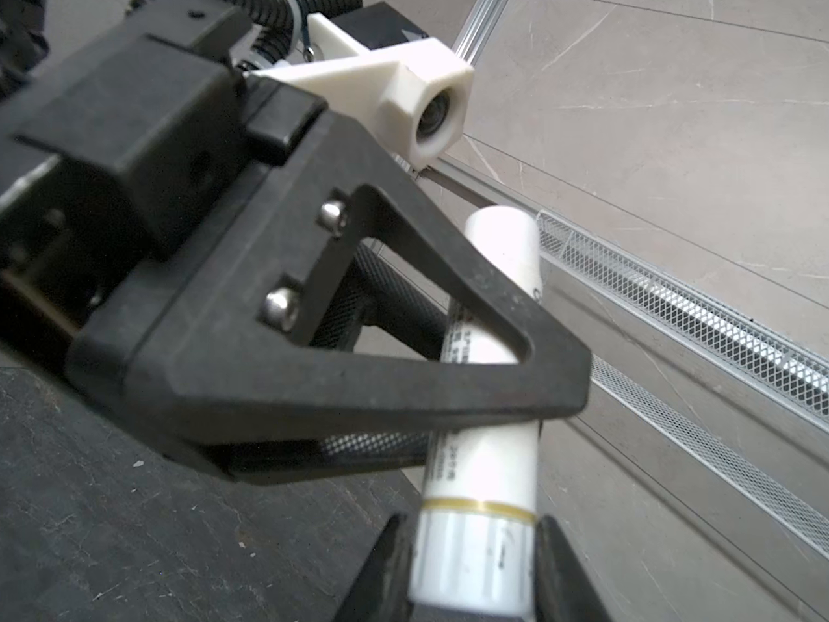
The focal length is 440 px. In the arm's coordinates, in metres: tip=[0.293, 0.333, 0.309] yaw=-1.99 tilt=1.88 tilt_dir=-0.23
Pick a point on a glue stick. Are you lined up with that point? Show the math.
Glue stick: at (479, 482)
Spot straight below the gripper: (469, 534)
Offset right in the image ≈ -0.006 m, ignoring height (the point only appears right of the landing spot because of the viewpoint)
Offset up in the image ≈ -0.006 m, ignoring height (the point only appears above the landing spot because of the viewpoint)
Image right, in the arm's axes = (cos(yaw), sin(yaw)) = (cos(-1.99), sin(-1.99)) = (-0.407, -0.913)
Image up, in the arm's axes = (-sin(yaw), cos(yaw)) = (0.913, -0.407)
Move = offset right × image right + offset up × image up = -0.006 × (-0.407, -0.913) + (-0.006) × (0.913, -0.407) = (-0.003, 0.008) m
Target = tip + move = (0.293, 0.333) + (-0.003, 0.008) = (0.290, 0.341) m
Distance to move = √((-0.003)² + 0.008²) = 0.009 m
Lined up (within 0.02 m)? 0.009 < 0.02, so yes
